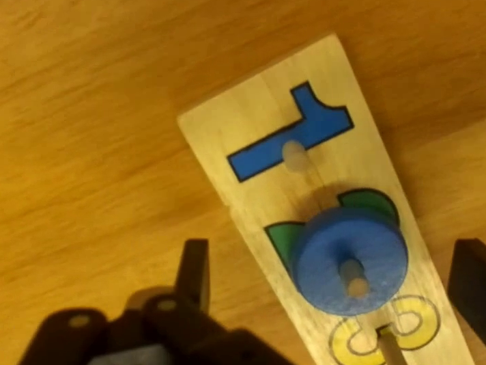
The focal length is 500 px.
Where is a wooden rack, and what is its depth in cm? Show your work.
Position in the image: (364, 169)
Edge pixels: (264, 273), (407, 201)
Span in the image = sqrt((407 - 264)^2 + (273 - 201)^2) = 160 px
Physical span: about 5.6 cm
Depth = focal length * physical span / span in the image = 500 * 5.6 / 160 = 17.5 cm
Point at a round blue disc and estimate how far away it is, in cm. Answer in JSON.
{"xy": [322, 271], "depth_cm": 16.3}
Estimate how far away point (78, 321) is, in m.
0.106
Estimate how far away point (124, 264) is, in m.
0.184
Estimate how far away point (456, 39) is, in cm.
15.7
